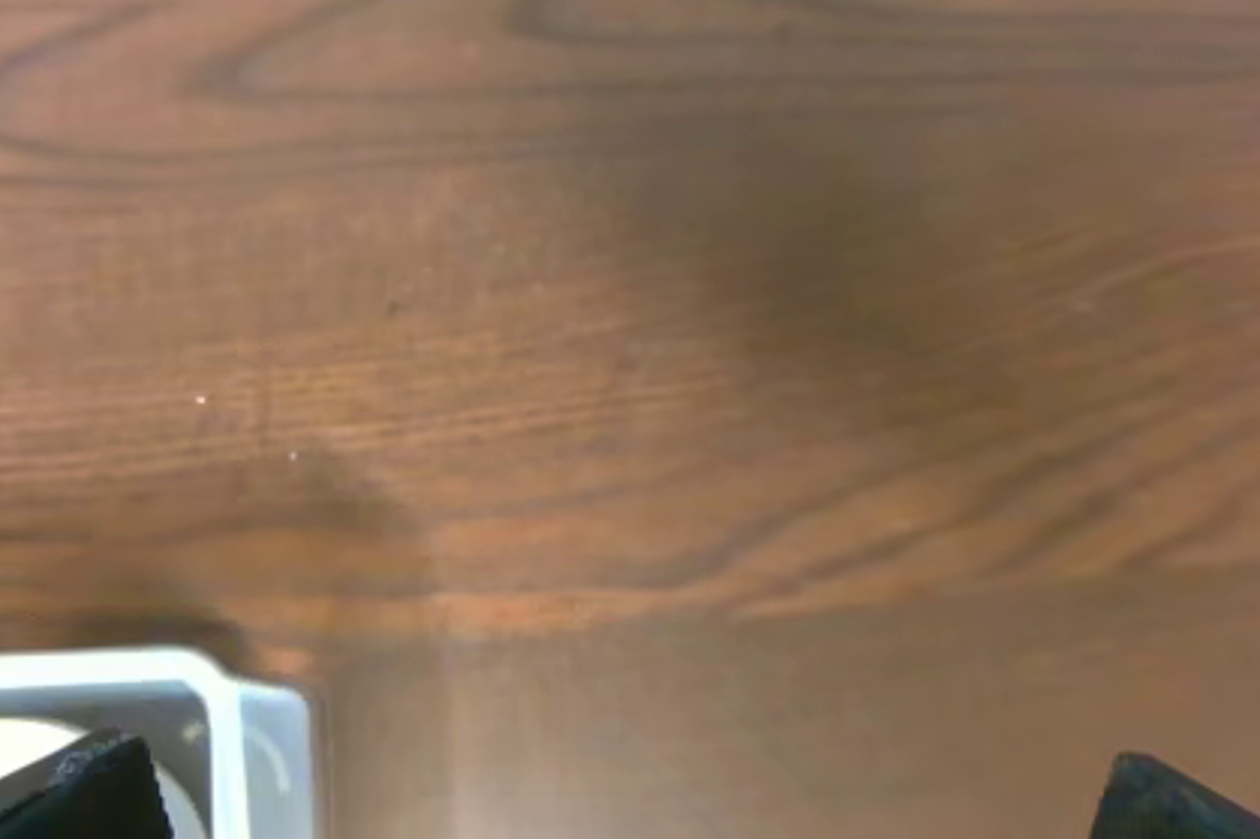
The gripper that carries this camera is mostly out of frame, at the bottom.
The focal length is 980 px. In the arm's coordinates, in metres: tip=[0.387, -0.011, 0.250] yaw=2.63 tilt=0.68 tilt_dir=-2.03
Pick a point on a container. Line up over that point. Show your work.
Container: pixel (224, 726)
Where the gripper would land: (650, 751)
Offset right in the image ≈ -0.112 m
Offset up in the image ≈ 0.008 m
Image right, in the arm's axes = (cos(yaw), sin(yaw)) = (cos(2.63), sin(2.63)) = (-0.872, 0.490)
Image up, in the arm's axes = (-sin(yaw), cos(yaw)) = (-0.490, -0.872)
Move = offset right × image right + offset up × image up = -0.112 × (-0.872, 0.490) + 0.008 × (-0.490, -0.872) = (0.094, -0.062) m
New position = tip + move = (0.387, -0.011) + (0.094, -0.062) = (0.481, -0.073) m
Length of the move = √(0.094² + (-0.062)²) = 0.113 m
Already lined up (within 0.02 m)? 0.113 ≥ 0.02, so no
